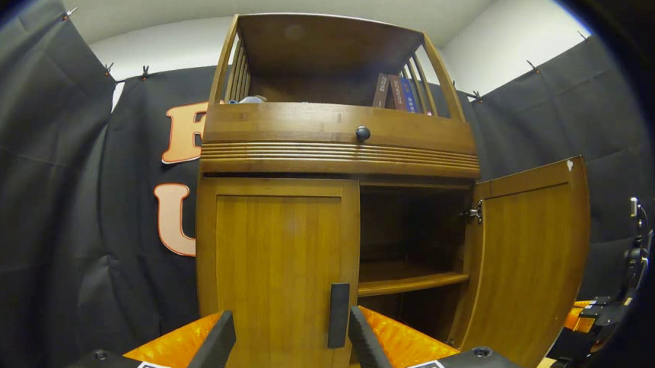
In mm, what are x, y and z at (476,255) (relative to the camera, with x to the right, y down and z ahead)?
(309, 152, 406)

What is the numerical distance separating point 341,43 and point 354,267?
751mm

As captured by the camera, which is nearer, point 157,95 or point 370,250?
point 370,250

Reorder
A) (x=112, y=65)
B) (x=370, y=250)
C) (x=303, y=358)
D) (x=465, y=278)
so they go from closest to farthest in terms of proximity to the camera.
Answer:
1. (x=303, y=358)
2. (x=465, y=278)
3. (x=370, y=250)
4. (x=112, y=65)

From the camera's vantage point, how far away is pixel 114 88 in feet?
2.584

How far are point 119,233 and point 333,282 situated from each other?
90.9cm

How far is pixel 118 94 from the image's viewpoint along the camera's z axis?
0.822m

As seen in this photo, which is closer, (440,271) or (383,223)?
(440,271)

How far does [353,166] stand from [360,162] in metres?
0.015

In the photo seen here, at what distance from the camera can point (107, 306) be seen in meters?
0.531

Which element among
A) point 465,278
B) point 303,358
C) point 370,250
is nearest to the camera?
point 303,358

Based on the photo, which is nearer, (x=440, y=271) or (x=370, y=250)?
(x=440, y=271)

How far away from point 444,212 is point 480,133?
2.567ft

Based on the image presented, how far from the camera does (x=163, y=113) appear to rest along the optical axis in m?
0.869

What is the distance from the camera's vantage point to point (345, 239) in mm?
390

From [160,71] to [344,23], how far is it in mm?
1010

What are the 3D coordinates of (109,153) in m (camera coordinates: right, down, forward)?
(-0.924, -0.182, 0.735)

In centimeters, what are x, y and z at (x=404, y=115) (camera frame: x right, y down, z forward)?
(15.4, -15.1, 44.6)

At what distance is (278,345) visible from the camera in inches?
13.28

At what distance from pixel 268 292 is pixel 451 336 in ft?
1.463

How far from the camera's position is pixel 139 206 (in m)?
0.779

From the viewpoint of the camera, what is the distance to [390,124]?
17.16 inches

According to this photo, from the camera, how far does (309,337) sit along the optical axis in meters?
0.350
